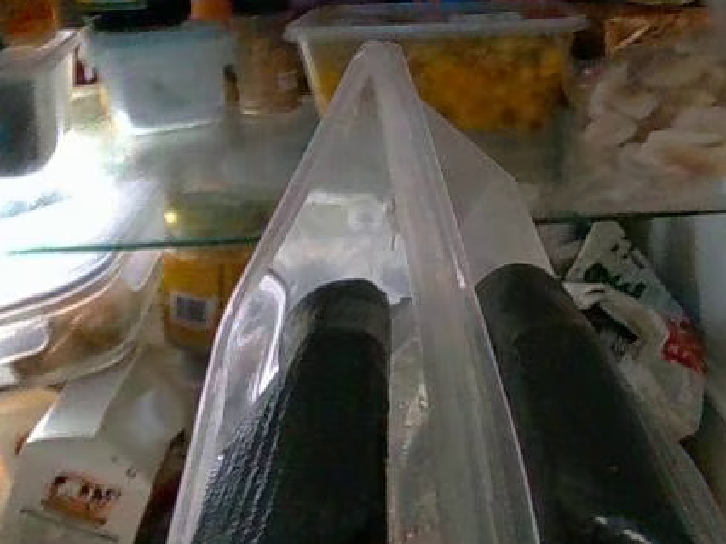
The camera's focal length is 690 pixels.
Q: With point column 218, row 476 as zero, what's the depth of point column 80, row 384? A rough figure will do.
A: Approx. 32 cm
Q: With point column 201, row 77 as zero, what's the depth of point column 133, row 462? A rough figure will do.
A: Approx. -6 cm
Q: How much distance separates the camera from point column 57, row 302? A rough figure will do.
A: Approx. 36 cm
